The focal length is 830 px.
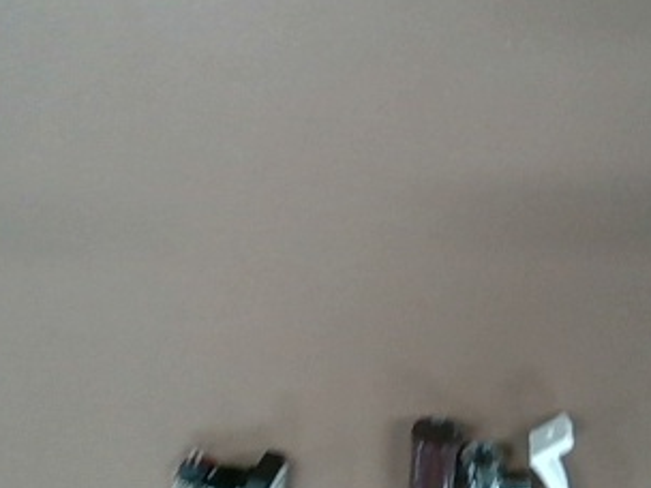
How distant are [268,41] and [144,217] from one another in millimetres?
116

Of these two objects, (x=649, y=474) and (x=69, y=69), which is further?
(x=649, y=474)

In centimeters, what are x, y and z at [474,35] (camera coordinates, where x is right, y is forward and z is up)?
(7.2, 39.5, 10.0)

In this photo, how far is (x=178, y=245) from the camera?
1.489ft

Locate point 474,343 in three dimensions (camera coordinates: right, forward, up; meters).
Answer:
(0.082, 0.452, -0.055)

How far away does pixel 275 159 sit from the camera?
0.43 metres

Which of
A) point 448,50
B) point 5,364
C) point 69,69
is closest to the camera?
point 448,50

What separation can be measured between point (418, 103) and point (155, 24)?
0.13 metres

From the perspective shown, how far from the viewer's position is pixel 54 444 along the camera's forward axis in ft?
1.68

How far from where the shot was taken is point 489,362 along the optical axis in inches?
17.92

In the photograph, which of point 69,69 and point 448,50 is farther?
point 69,69

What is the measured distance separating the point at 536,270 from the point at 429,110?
103mm

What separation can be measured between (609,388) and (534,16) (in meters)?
0.21

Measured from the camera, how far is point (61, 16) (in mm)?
418

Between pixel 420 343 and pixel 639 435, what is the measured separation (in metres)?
0.14

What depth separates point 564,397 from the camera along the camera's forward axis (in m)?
0.46

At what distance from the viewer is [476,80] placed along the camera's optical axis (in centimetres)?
40.3

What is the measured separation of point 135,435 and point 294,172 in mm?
192

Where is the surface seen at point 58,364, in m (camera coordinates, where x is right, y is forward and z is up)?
(-0.153, 0.490, -0.070)

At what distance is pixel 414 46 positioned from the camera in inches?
15.78

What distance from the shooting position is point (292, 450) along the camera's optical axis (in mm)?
491

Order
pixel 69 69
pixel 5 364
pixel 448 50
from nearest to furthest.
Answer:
pixel 448 50, pixel 69 69, pixel 5 364
